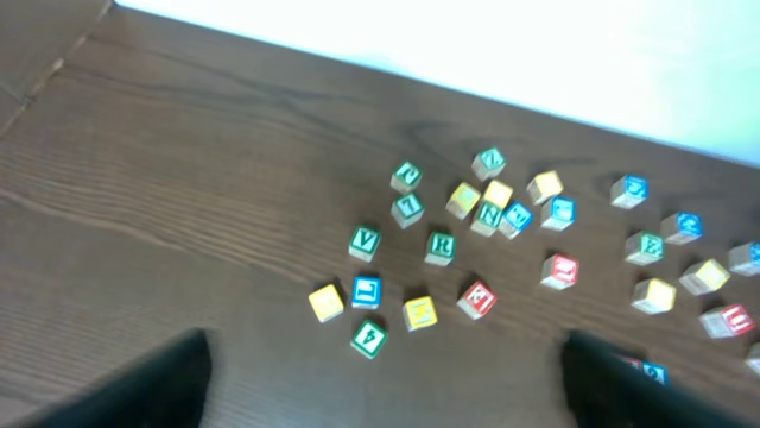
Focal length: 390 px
The breadth of the yellow cube at pixel (325, 301) is about 31 millimetres.
Between the blue-faced cube at pixel (679, 227) and the yellow cube at pixel (325, 301), the distance is 471 millimetres.
Along the camera's viewing axis, the blue-faced cube at pixel (679, 227) is 507 millimetres out.
The yellow cube at pixel (325, 301) lies at roughly 432 millimetres from the camera.
